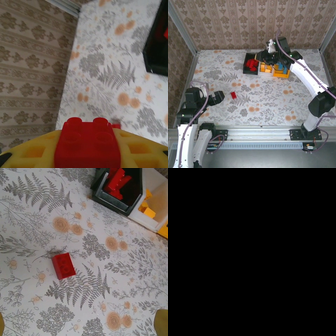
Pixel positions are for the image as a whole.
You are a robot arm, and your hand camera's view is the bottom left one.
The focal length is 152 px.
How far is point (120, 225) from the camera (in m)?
0.446
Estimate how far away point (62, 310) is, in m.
0.299
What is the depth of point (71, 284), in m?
0.323
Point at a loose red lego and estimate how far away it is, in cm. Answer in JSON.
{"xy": [63, 266], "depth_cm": 30.0}
